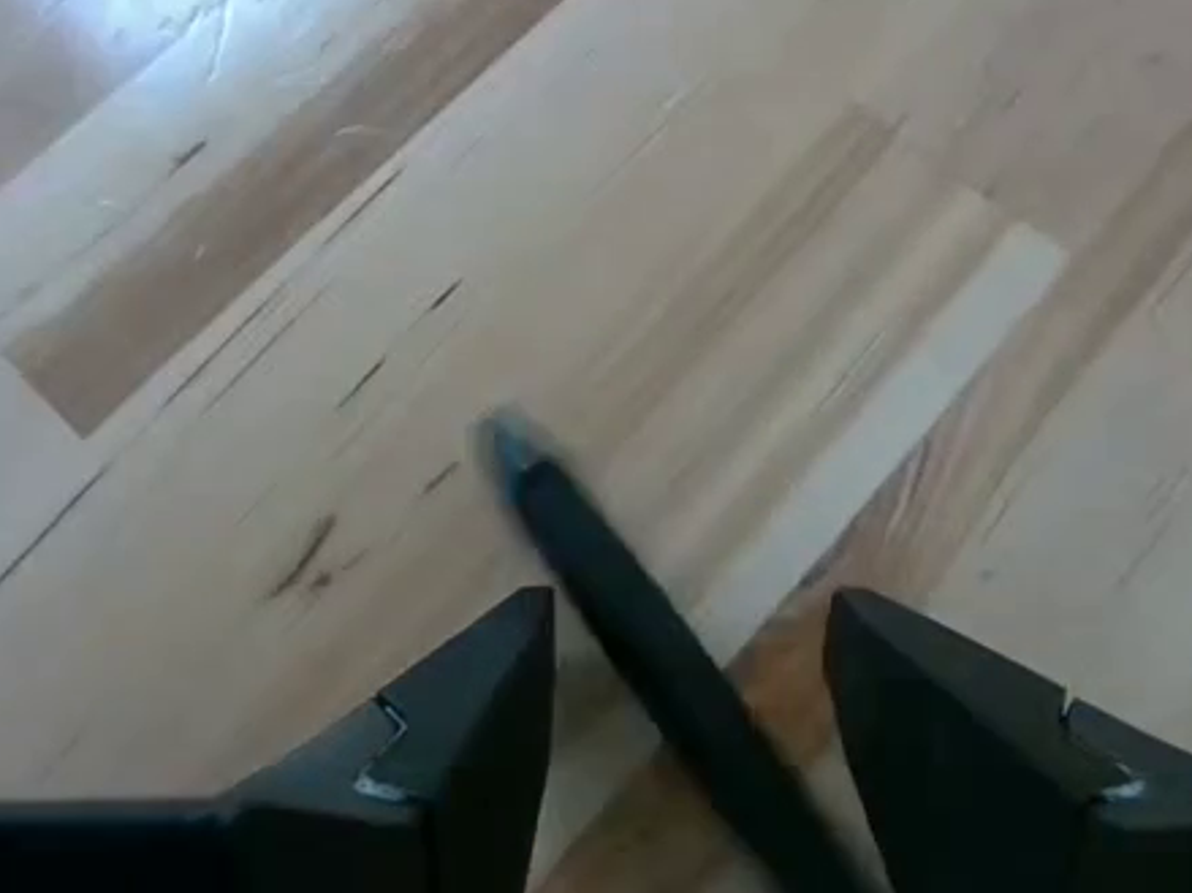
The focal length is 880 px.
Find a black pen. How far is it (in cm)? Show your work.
Position in the image: (666, 677)
Opposite edges: (651, 717), (720, 669)
Span in the image = √((720 − 651)² + (717 − 669)²) = 84 px
Actual span ≈ 1.0 cm
Depth = focal length × actual span / span in the image = 880 × 1.0 / 84 = 10.5 cm
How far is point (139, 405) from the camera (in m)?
0.128
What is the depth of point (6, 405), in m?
0.128
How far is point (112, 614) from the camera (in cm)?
11.9
